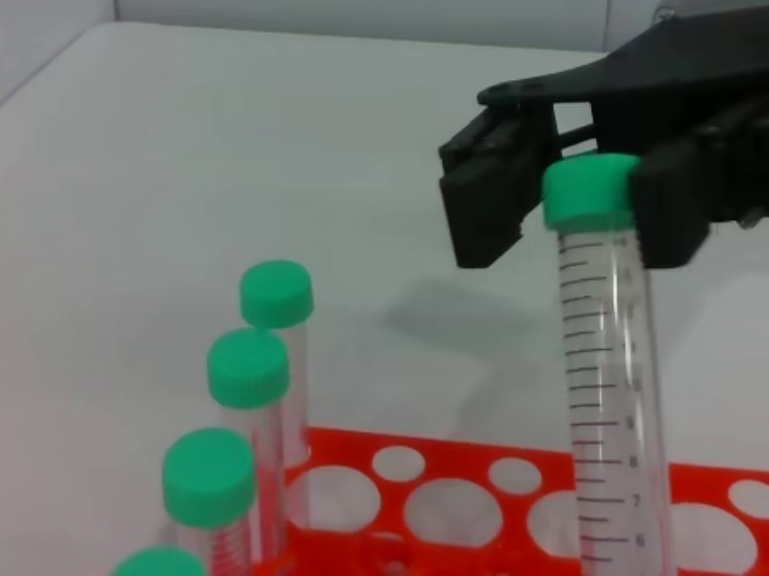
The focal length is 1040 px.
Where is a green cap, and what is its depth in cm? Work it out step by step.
Pixel: (211, 460)
Edge pixels: (209, 429), (209, 528)
Span in pixels = 528 − 429 = 99 px
Actual span ≈ 2.2 cm
Depth = focal length × actual span / span in pixels = 1040 × 2.2 / 99 = 23.1 cm
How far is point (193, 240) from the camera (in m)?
0.528
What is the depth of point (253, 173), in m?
0.592
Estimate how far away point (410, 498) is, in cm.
32.4
